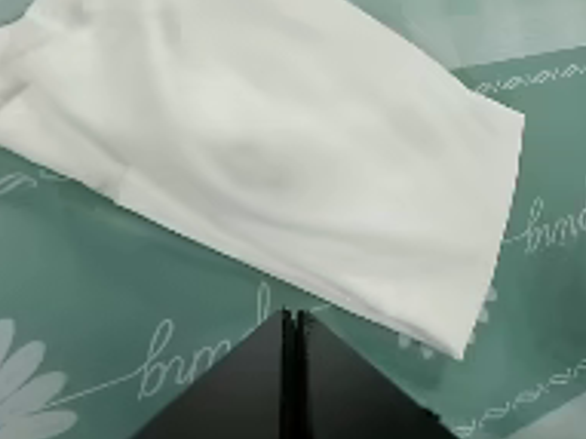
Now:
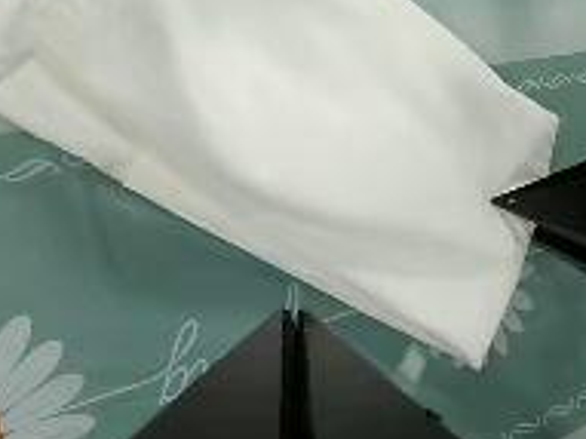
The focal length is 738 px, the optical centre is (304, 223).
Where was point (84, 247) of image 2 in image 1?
[62, 253]
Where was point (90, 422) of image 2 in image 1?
[72, 417]
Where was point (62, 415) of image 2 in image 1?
[46, 412]
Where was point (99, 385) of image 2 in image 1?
[80, 382]
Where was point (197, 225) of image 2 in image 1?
[169, 230]
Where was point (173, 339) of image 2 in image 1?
[149, 337]
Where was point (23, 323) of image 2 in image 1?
[6, 325]
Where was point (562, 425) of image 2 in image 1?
[532, 409]
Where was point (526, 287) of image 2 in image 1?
[493, 279]
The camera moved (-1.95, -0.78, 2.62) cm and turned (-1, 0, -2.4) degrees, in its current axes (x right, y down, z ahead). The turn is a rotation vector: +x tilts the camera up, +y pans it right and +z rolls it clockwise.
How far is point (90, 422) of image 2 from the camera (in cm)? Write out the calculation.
In image 1: (72, 417)
Lens distortion: small
Corrected for the turn = (72, 417) rotated by (1, 0, 2.4) degrees = (65, 393)
Disparity in y = 393 - 422 = -29 px
Pixels from centre = 393 - 223 = 170 px
Depth = (focal length · move down - pixels from centre · move ahead) / disparity = (738 · (-0.78) - 170 · 2.62) / (-29) = (-575.64 - 445.4) / (-29) = -1021.04 / (-29) = 35.2 cm
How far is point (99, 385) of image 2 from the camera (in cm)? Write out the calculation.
In image 1: (80, 382)
Lens distortion: small
Corrected for the turn = (80, 382) rotated by (1, 0, 2.4) degrees = (75, 359)
Disparity in y = 359 - 385 = -26 px
Pixels from centre = 359 - 223 = 136 px
Depth = (focal length · move down - pixels from centre · move ahead) / disparity = (738 · (-0.78) - 136 · 2.62) / (-26) = (-575.64 - 356.32) / (-26) = -931.96 / (-26) = 35.8 cm
